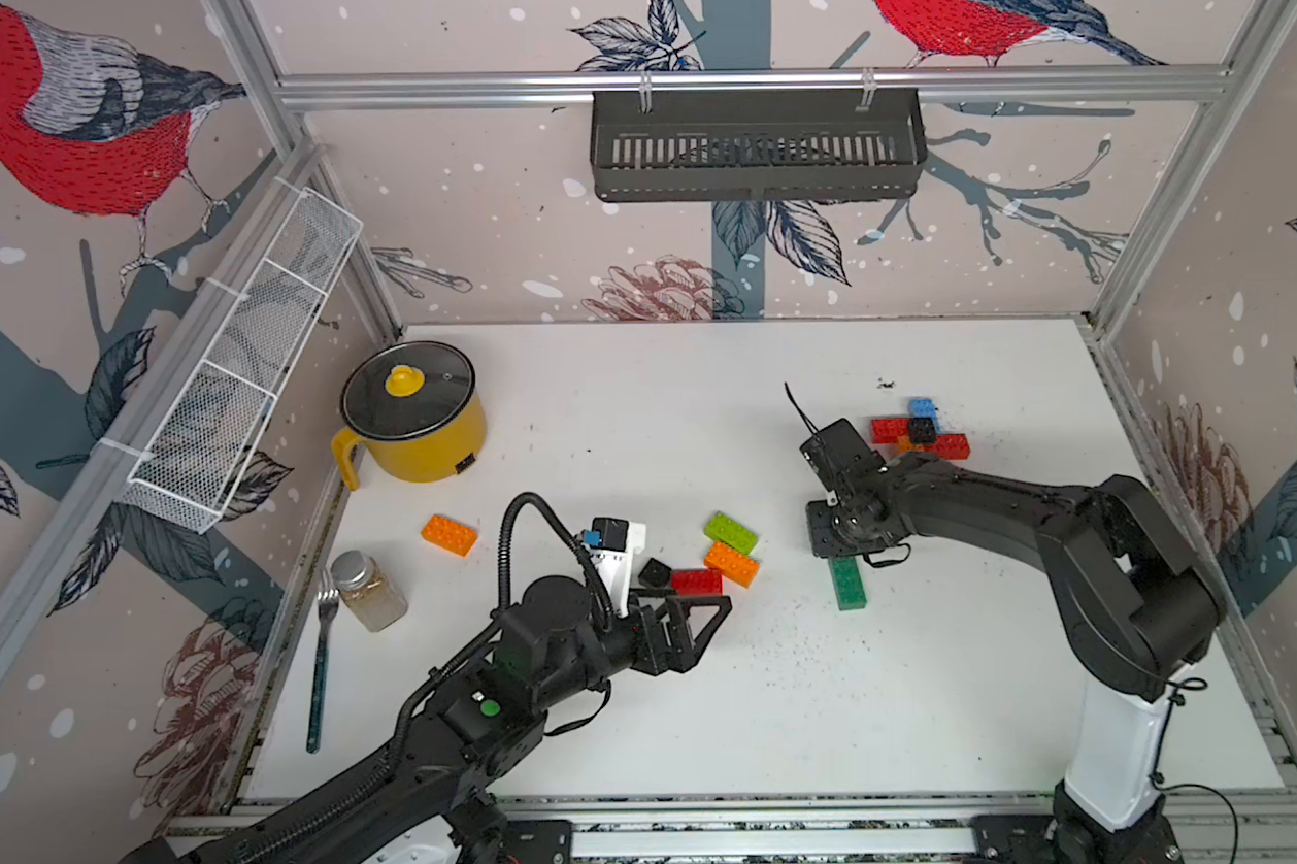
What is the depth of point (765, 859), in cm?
75.8
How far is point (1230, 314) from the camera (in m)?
0.94
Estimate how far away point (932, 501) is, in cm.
65.9
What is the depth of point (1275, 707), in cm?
89.5
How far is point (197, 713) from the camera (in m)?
0.82
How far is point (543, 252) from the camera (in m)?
1.17
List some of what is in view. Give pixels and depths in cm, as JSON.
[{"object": "black hanging wire basket", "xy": [660, 145], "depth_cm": 107.8}, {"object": "orange lego brick", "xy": [462, 541], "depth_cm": 96.8}, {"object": "yellow pot with black lid", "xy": [412, 409], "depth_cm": 98.6}, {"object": "fork with green handle", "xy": [326, 603], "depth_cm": 92.5}, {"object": "white wire mesh shelf", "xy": [194, 444], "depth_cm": 81.1}, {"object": "small glass spice jar", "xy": [368, 592], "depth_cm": 85.3}]
